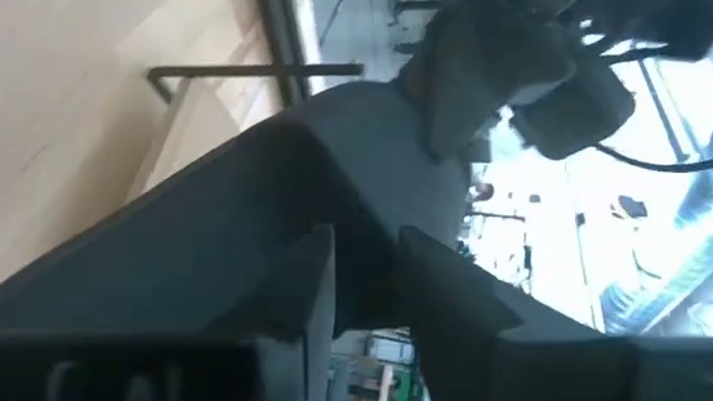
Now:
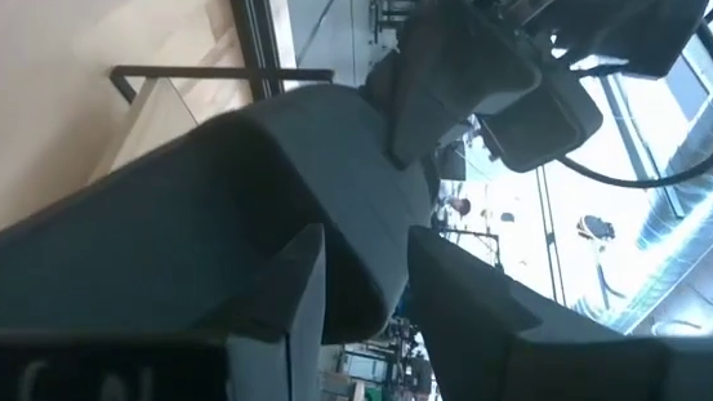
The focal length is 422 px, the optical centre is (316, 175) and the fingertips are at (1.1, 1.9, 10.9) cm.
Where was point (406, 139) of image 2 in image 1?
[442, 133]
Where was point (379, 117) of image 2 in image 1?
[415, 113]
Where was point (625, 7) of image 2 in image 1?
out of view
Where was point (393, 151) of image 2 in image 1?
[430, 145]
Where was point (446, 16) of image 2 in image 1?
[477, 12]
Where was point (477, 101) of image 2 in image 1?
[511, 93]
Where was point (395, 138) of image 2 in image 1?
[431, 132]
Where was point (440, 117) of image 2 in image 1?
[474, 111]
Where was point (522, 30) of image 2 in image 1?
[555, 22]
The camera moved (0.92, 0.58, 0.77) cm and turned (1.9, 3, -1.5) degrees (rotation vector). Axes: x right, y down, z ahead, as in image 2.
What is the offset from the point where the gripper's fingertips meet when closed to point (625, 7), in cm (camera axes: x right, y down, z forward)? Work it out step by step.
Same point in image 1: out of view, so can't triangulate
Depth by eye ≈ 18.4 cm
Right of the camera ≈ 13.7 cm
Down from the camera ≈ -7.4 cm
From the fingertips = (right, down, depth) − fingertips = (13.7, -7.4, 18.4) − (1.1, 1.9, 10.9) = (12.6, -9.3, 7.5) cm
Would the fingertips close on that exact spot? no
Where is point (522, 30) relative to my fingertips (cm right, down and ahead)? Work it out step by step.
Same point in image 1: (555, 22)
Lens distortion: small
Corrected for the turn = (555, 22) rotated by (-1.9, -3, 1.5) degrees = (528, 47)
Disparity in y = 47 − 30 = 17 px
Pixels from centre = 47 − 175 = -128 px
Depth = (focal length × move down − pixels from centre × move ahead) ÷ disparity = (422 × 0.58 − (-128) × 0.77) ÷ 17 = (244.76 − (-98.56)) ÷ 17 = 343.32 ÷ 17 = 20.2 cm
Right of the camera ≈ 10.0 cm
Down from the camera ≈ -7.0 cm
From the fingertips = (right, down, depth) − fingertips = (10.0, -7.0, 20.2) − (1.1, 1.9, 10.9) = (8.9, -8.9, 9.3) cm
Would the fingertips close on that exact spot? no
